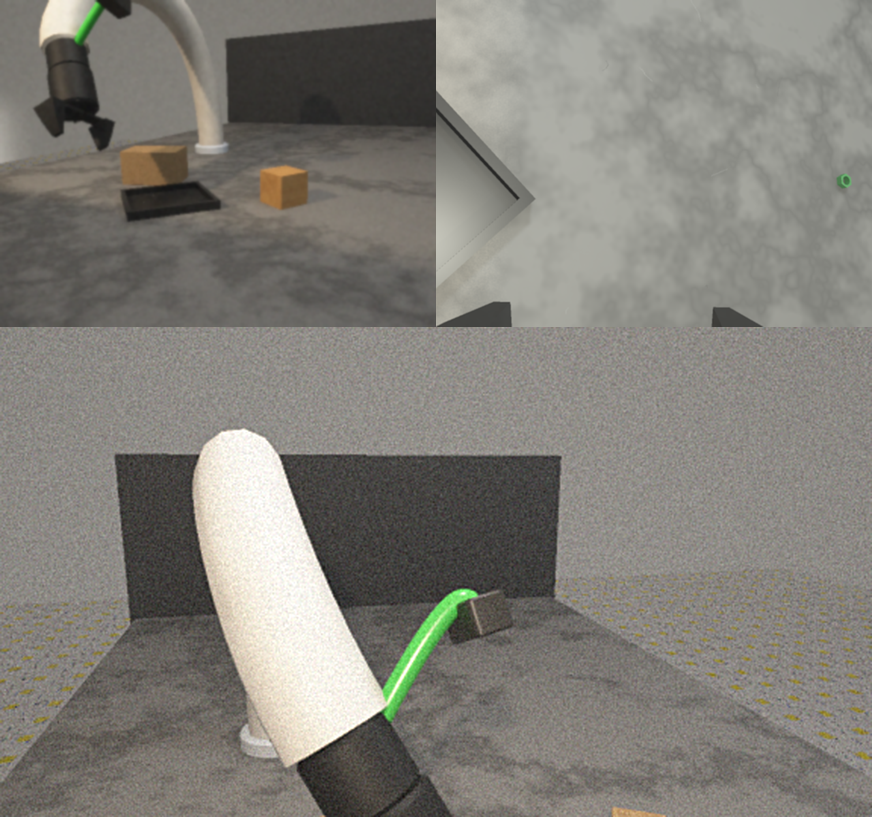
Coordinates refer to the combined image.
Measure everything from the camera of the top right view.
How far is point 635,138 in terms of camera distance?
314 millimetres

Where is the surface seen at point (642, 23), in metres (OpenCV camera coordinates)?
(-0.008, -0.097, 0.333)

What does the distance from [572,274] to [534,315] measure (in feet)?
0.101

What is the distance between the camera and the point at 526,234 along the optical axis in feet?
0.901

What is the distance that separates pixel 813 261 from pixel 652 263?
128 mm

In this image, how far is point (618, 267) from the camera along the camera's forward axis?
29.3 centimetres

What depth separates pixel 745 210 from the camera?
1.109ft

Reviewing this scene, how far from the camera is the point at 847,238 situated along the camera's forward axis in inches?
14.58

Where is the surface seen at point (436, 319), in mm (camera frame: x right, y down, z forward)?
(-113, 81, 248)

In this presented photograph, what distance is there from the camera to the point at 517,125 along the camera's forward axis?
284 millimetres

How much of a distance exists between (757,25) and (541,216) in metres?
0.221

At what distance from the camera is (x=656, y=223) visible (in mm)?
309

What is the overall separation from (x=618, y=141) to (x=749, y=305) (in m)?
0.140

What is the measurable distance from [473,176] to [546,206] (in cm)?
4.4

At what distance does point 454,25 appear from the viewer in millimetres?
281

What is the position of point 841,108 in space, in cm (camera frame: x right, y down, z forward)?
(15.1, -4.5, 39.4)

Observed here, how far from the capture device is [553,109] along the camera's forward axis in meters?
0.295
